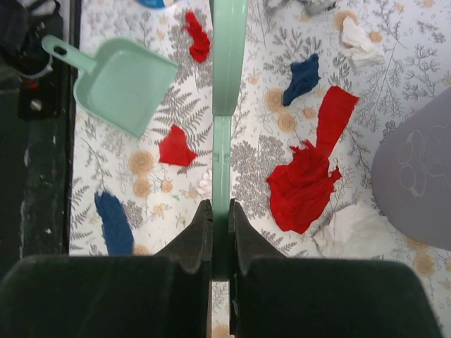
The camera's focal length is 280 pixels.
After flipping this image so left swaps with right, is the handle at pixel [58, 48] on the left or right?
right

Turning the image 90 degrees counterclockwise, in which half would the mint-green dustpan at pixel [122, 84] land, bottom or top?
bottom

